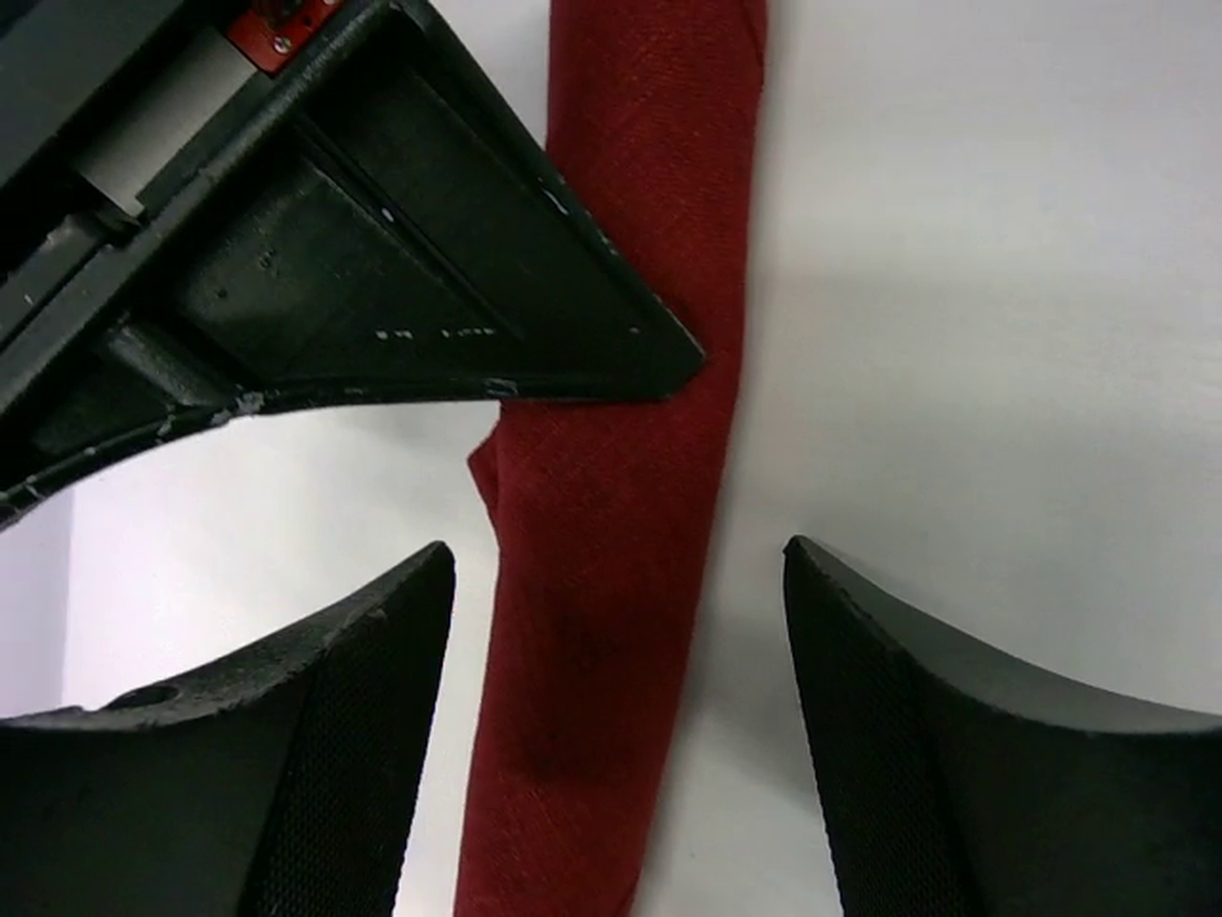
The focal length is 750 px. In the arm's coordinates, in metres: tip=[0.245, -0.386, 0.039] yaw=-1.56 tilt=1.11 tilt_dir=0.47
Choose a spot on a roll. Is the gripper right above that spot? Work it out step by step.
Roll: pixel (611, 574)
Spot straight below the gripper: (613, 555)
Offset right in the picture ~ -0.001 m
Offset up in the picture ~ -0.004 m
Picture right, in the arm's axes = (cos(yaw), sin(yaw)) = (cos(-1.56), sin(-1.56)) = (0.011, -1.000)
Picture up, in the arm's axes = (-sin(yaw), cos(yaw)) = (1.000, 0.011)
Move = offset right * picture right + offset up * picture up = -0.001 * (0.011, -1.000) + (-0.004) * (1.000, 0.011) = (-0.004, 0.001) m
New position = tip + move = (0.245, -0.386) + (-0.004, 0.001) = (0.241, -0.385) m
Length of the move = sqrt((-0.004)**2 + 0.001**2) = 0.004 m
Lined up (within 0.02 m)? 0.004 < 0.02, so yes
